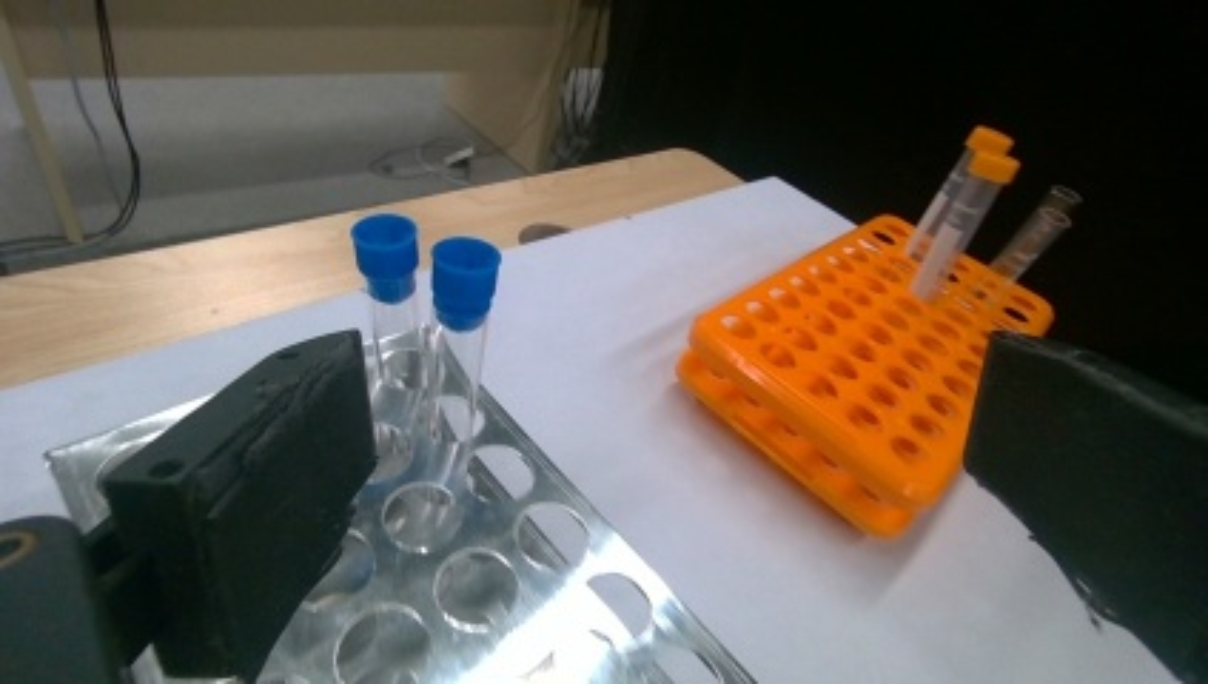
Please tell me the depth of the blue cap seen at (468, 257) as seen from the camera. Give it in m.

0.149 metres

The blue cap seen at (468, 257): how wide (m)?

0.014 metres

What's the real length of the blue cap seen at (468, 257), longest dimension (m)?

0.023 metres

